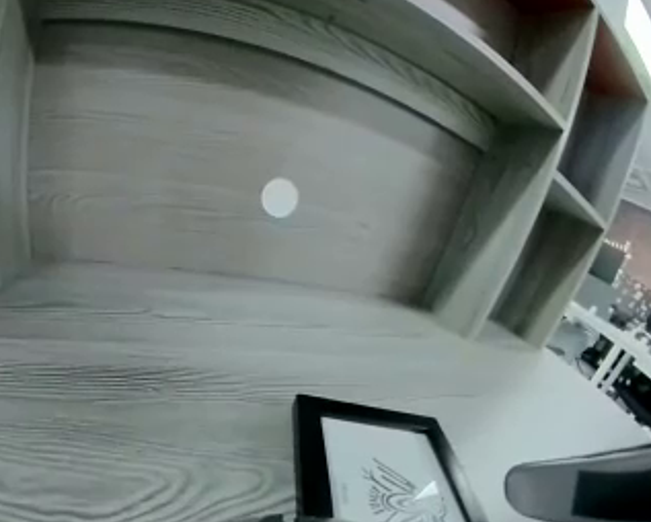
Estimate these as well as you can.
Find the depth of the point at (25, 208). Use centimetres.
27.9
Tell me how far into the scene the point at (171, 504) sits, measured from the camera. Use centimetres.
9.8
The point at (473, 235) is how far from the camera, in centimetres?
49.3
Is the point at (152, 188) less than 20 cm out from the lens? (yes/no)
No.
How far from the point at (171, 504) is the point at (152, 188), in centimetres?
34.5
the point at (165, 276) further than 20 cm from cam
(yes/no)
Yes.
